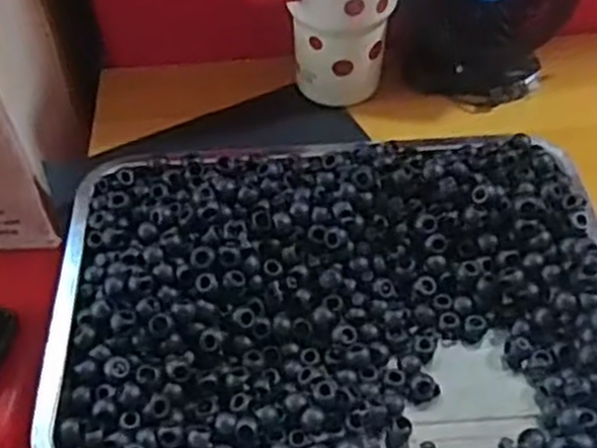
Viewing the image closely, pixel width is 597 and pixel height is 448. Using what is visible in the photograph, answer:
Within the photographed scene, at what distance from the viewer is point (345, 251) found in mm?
503

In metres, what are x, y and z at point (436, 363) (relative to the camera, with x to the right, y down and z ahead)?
(0.085, 0.087, 0.487)

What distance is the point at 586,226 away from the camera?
1.645ft

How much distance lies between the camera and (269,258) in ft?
1.622

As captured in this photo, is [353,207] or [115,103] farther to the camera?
[115,103]

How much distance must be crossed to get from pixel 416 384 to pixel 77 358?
0.201 meters

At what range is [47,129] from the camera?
0.632 m

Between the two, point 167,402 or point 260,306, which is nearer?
point 167,402

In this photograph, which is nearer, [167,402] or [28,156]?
[167,402]

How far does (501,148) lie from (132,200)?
255 millimetres

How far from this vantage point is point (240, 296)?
19.02 inches

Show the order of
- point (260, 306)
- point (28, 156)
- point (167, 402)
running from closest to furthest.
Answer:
1. point (167, 402)
2. point (260, 306)
3. point (28, 156)

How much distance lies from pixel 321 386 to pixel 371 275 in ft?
0.288

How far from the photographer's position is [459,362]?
1.600 ft

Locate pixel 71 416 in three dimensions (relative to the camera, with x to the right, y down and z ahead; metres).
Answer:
(-0.129, 0.109, 0.431)

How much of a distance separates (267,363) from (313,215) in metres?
0.102

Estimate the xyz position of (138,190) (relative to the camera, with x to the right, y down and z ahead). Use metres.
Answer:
(-0.110, -0.023, 0.529)

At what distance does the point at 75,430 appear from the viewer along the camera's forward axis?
0.424 meters

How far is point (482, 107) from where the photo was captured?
0.639m

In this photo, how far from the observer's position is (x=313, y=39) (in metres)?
0.603

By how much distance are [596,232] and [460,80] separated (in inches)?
7.58

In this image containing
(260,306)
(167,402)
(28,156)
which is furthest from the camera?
(28,156)

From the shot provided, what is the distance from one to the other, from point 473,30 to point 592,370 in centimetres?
28.0
